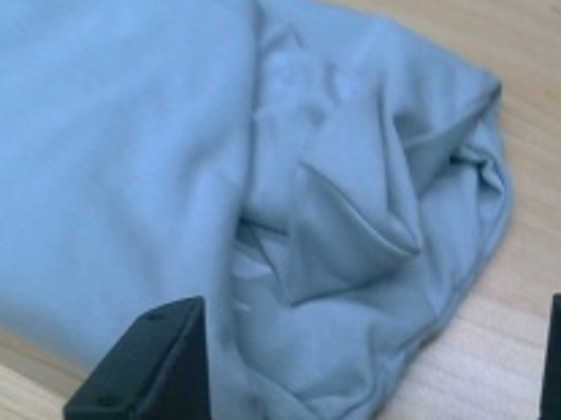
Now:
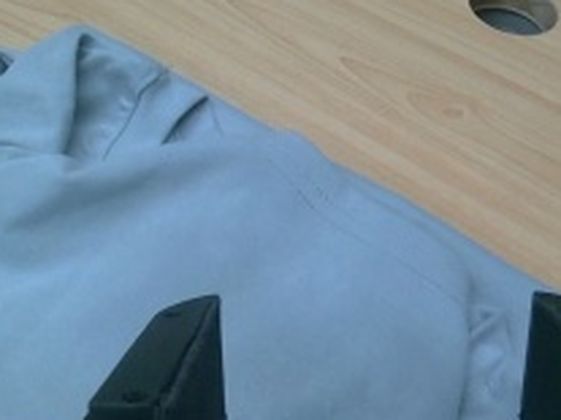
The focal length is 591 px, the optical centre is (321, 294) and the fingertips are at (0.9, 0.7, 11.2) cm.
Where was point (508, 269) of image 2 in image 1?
[301, 0]
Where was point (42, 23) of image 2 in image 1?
out of view
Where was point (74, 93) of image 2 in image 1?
out of view
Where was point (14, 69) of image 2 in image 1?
out of view
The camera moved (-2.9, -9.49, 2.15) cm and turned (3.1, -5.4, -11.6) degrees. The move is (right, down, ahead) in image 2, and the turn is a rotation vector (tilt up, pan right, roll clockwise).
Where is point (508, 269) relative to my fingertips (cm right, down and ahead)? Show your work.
Same point in image 1: (301, 0)
Lens distortion: small
Without the rotation = (301, 0) rotated by (-3.1, 5.4, 11.6) degrees = (411, 45)
Shift in y = 45 - 269 = -224 px
Pixels from centre = 45 - 294 = -249 px
Depth = (focal length * move down - pixels from centre * move ahead) / shift = (591 * (-9.49) - (-249) * 2.15) / (-224) = (-5608.59 - (-535.35)) / (-224) = -5073.24 / (-224) = 22.6 cm
Right of the camera = (x - centre x) * depth / focal length = (508 - 321) * 22.6 / 591 = 7.2 cm
Down from the camera = (y - centre y) * depth / focal length = (269 - 294) * 22.6 / 591 = -1.0 cm
From the fingertips = (right, down, depth) - fingertips = (7.2, -1.0, 22.6) - (0.9, 0.7, 11.2) = (6.3, -1.7, 11.4) cm
Would the fingertips close on that exact spot? no
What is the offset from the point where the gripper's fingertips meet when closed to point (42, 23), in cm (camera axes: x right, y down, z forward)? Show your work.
Same point in image 1: out of view, so can't triangulate
Estimated depth ~ 28.7 cm
Right of the camera ~ -13.7 cm
Down from the camera ~ -13.3 cm
From the fingertips = (right, down, depth) - fingertips = (-13.7, -13.3, 28.7) - (0.9, 0.7, 11.2) = (-14.6, -14.0, 17.5) cm
Would the fingertips close on that exact spot? no
